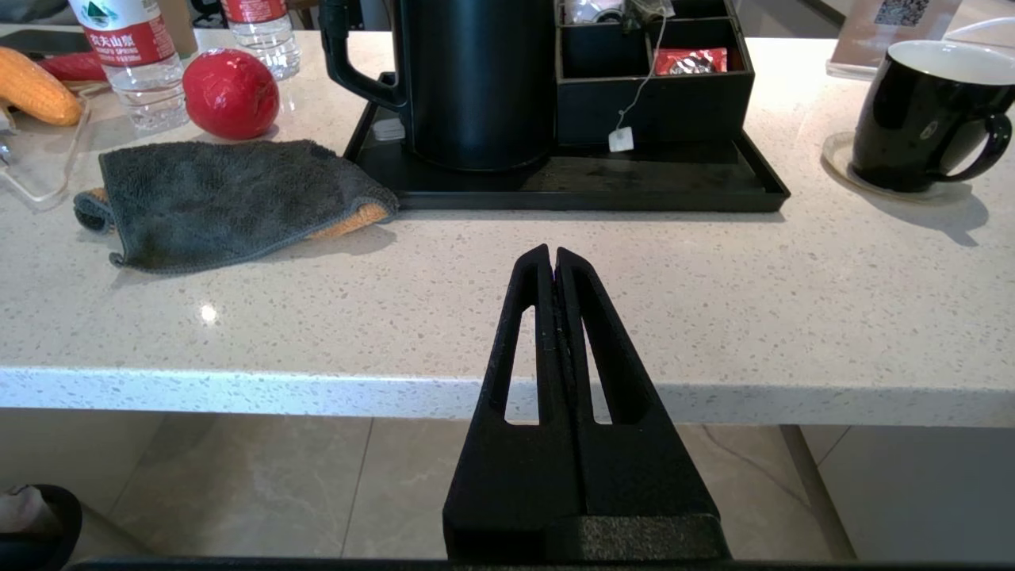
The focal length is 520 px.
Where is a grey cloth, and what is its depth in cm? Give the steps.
Pixel: (231, 199)
Edge pixels: (76, 217), (388, 188)
Size in pixels = √((388 - 76)² + (217 - 188)²) = 313 px
True size ≈ 23.5 cm
Distance = focal length × true size / size in pixels = 520 × 23.5 / 313 = 39.0 cm
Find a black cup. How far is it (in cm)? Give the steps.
Pixel: (924, 112)
Edge pixels: (921, 192), (952, 40)
Size in pixels = √((952 - 921)² + (192 - 40)²) = 155 px
True size ≈ 11.6 cm
Distance = focal length × true size / size in pixels = 520 × 11.6 / 155 = 38.9 cm
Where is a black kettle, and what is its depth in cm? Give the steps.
Pixel: (476, 79)
Edge pixels: (342, 86), (556, 86)
Size in pixels = 556 - 342 = 214 px
True size ≈ 17.3 cm
Distance = focal length × true size / size in pixels = 520 × 17.3 / 214 = 42.0 cm
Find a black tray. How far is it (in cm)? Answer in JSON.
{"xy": [571, 186], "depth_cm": 41.2}
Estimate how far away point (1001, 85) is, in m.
0.35
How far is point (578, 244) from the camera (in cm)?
36.3
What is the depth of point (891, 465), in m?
0.85
